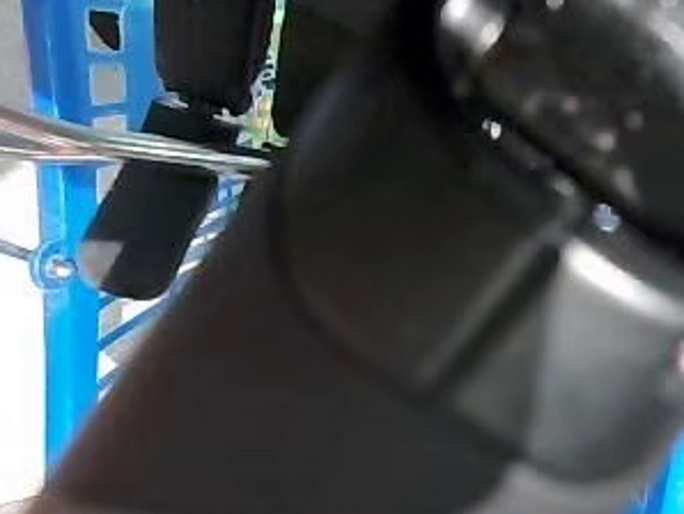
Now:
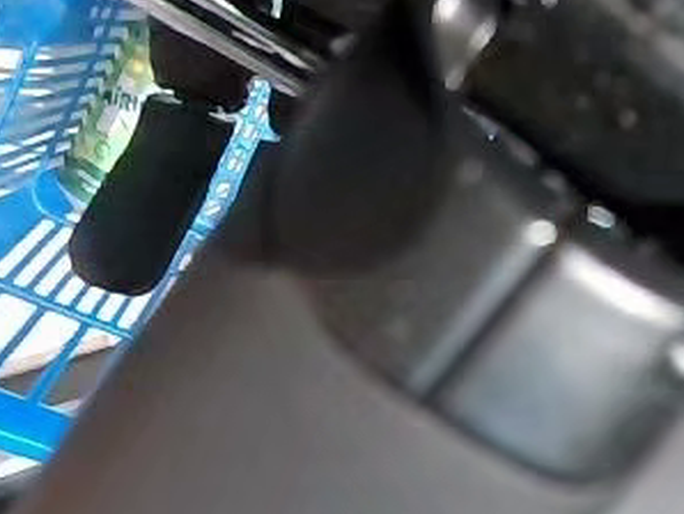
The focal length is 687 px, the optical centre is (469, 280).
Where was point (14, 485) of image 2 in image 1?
out of view
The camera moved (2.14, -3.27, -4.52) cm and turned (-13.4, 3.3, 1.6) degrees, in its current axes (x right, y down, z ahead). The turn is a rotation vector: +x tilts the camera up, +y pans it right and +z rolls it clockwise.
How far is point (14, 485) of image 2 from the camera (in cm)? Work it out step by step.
In image 1: out of view, so can't triangulate
Estimated depth: about 53.9 cm
